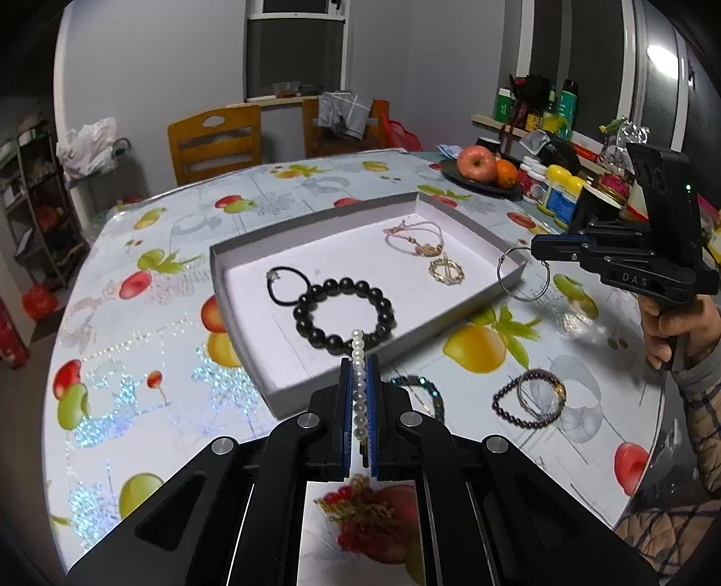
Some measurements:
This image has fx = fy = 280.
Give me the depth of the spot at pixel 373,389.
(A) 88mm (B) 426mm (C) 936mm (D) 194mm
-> A
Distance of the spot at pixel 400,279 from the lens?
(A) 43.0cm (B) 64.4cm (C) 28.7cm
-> C
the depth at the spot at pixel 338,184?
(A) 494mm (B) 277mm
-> A
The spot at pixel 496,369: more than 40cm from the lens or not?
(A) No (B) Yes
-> A
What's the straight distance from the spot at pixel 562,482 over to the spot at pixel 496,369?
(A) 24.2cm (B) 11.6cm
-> B
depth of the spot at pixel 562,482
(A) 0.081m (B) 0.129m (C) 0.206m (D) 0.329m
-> B
